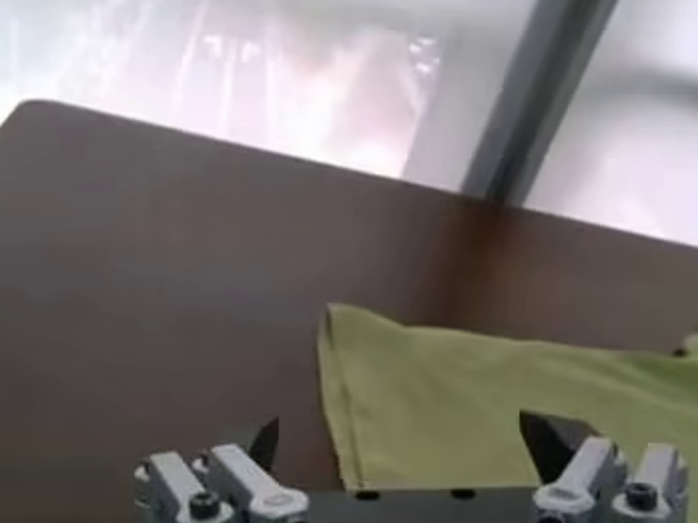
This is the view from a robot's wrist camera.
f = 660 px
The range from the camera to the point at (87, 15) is 70.8 centimetres.
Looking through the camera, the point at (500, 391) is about 42.3 centimetres away.
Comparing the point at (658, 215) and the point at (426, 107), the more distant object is the point at (658, 215).
